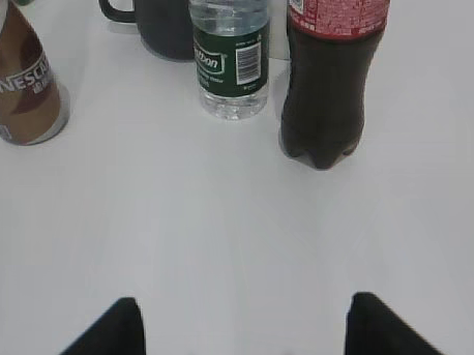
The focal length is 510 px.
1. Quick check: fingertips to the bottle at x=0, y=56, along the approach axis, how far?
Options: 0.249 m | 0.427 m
0.249 m
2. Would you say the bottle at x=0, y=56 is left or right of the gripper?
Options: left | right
left
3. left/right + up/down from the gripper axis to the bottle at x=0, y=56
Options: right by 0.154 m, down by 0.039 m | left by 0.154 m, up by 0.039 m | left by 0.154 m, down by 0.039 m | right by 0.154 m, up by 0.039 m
left by 0.154 m, up by 0.039 m
